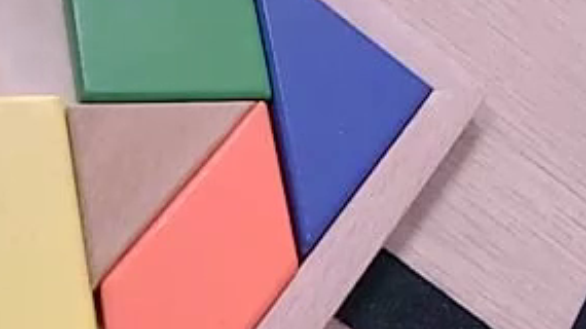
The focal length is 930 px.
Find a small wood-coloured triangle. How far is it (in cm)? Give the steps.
Position in the image: (151, 167)
Edges: (73, 107), (173, 196)
Apparent span = sqrt((173 - 73)^2 + (196 - 107)^2) = 134 px
Actual span ≈ 2.4 cm
Depth = focal length * actual span / apparent span = 930 * 2.4 / 134 = 16.7 cm
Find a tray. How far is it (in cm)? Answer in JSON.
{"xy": [399, 190], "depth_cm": 18.9}
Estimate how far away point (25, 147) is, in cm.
16.3
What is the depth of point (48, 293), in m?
0.156
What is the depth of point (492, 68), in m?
0.218
